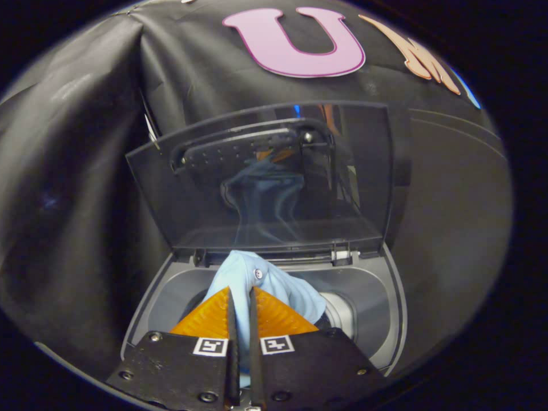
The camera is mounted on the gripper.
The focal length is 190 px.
1. What's the distance from my viewpoint to the point at column 145, row 129?
33.0 centimetres
2. How far apart, point to point, are the point at column 145, row 129 and the point at column 284, row 314?
47.7 centimetres
3. Camera distance of the point at column 137, row 128?
30.4 centimetres
4. What depth would a depth sensor at the camera report for the point at column 231, row 75?
31.8 centimetres
5. camera to the point at column 284, row 314 distance pls
9.4 centimetres
